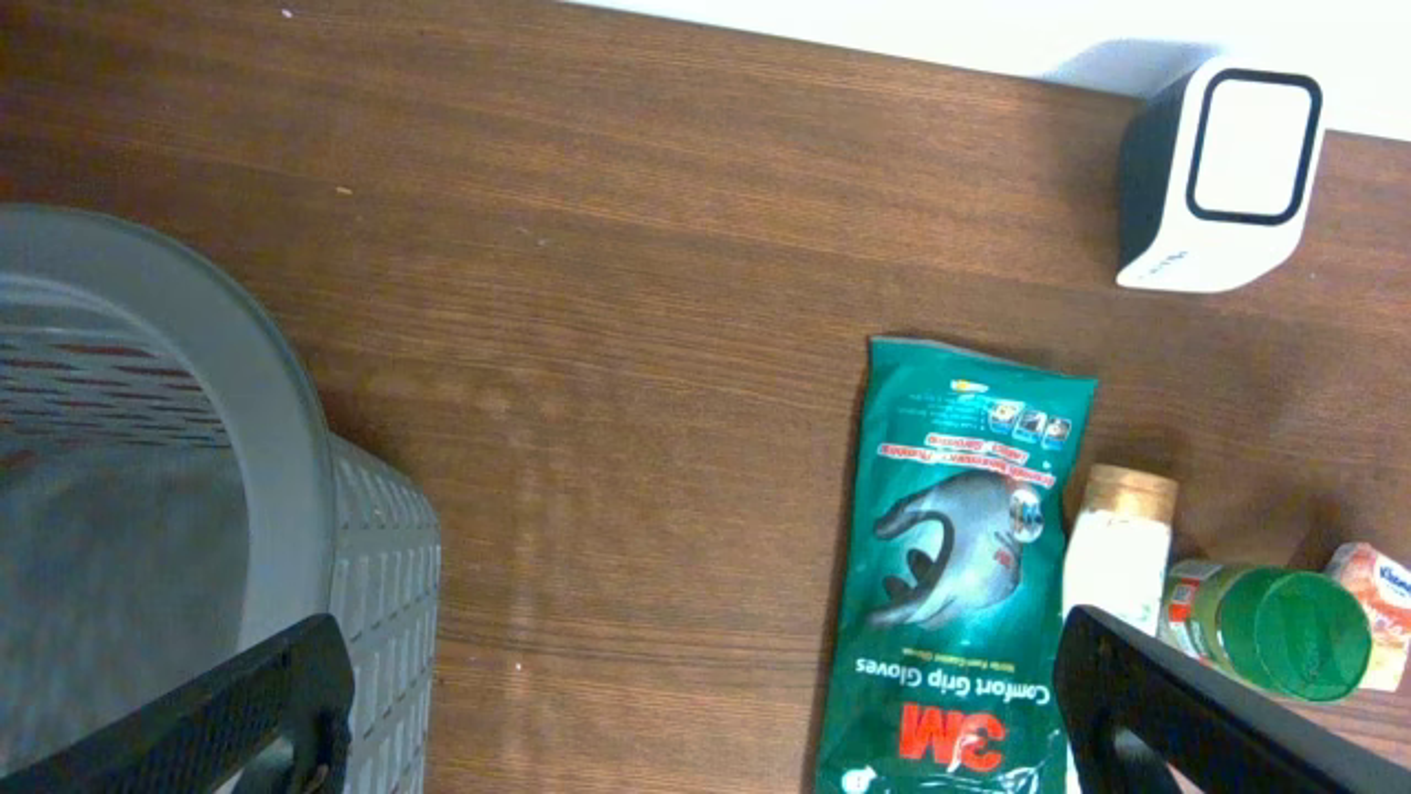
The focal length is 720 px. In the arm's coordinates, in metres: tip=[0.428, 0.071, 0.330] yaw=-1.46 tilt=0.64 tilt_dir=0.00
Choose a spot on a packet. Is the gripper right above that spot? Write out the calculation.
Packet: at (942, 720)
Where the gripper would land: (657, 556)
Error right in the image ≈ 0.163 m
Error up in the image ≈ -0.089 m
Image right, in the arm's axes = (cos(yaw), sin(yaw)) = (cos(-1.46), sin(-1.46)) = (0.111, -0.994)
Image up, in the arm's axes = (-sin(yaw), cos(yaw)) = (0.994, 0.111)
Move = error right × image right + error up × image up = 0.163 × (0.111, -0.994) + (-0.089) × (0.994, 0.111) = (-0.070, -0.172) m
Target = tip + move = (0.428, 0.071) + (-0.070, -0.172) = (0.358, -0.101) m
Distance to move = √((-0.070)² + (-0.172)²) = 0.186 m
Lined up (within 0.02 m)? 0.186 ≥ 0.02, so no
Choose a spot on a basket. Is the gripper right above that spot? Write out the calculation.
Basket: at (203, 521)
Where the gripper would land: (657, 556)
Error right in the image ≈ -0.255 m
Error up in the image ≈ 0.016 m
Image right, in the arm's axes = (cos(yaw), sin(yaw)) = (cos(-1.46), sin(-1.46)) = (0.111, -0.994)
Image up, in the arm's axes = (-sin(yaw), cos(yaw)) = (0.994, 0.111)
Move = error right × image right + error up × image up = -0.255 × (0.111, -0.994) + 0.016 × (0.994, 0.111) = (-0.012, 0.255) m
Target = tip + move = (0.428, 0.071) + (-0.012, 0.255) = (0.416, 0.326) m
Distance to move = √((-0.012)² + 0.255²) = 0.255 m
Lined up (within 0.02 m)? 0.255 ≥ 0.02, so no
